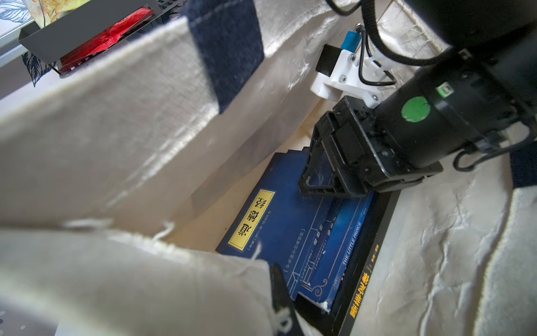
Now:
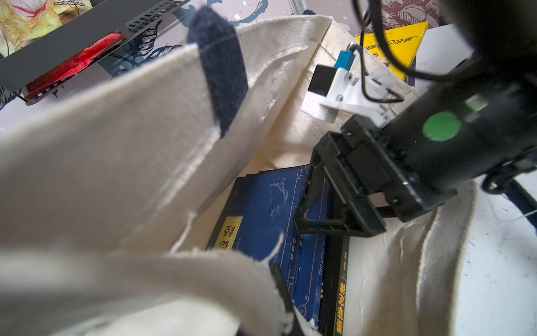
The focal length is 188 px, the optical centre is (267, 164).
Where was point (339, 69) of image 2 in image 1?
moved
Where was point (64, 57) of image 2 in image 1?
[95, 31]
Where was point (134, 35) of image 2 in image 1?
[163, 12]
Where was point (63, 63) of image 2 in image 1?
[95, 37]
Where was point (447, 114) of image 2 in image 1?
moved
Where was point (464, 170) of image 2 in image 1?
moved
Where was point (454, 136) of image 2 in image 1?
moved
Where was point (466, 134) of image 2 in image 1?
moved
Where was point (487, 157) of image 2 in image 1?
moved
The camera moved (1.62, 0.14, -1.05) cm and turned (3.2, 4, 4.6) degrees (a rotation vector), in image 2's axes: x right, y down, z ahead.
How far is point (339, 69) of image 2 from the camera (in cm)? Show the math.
Same point in image 1: it moved, so can't triangulate
Estimated depth ≈ 15.7 cm
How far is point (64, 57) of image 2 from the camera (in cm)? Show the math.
Same point in image 1: (95, 31)
Lens distortion: small, but non-square pixels can throw off triangulation
Estimated depth ≈ 31.5 cm
